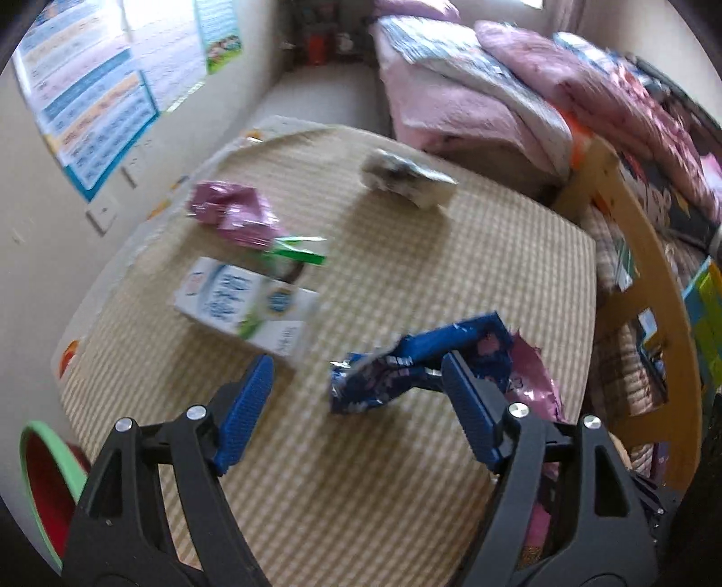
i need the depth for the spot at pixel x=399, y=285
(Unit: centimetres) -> approximately 23.6 cm
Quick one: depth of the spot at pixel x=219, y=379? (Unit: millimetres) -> approximately 193 mm
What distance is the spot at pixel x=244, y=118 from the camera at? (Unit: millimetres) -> approximately 1197 mm
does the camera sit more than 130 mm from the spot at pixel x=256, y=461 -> yes
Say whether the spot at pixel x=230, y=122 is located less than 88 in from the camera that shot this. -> yes
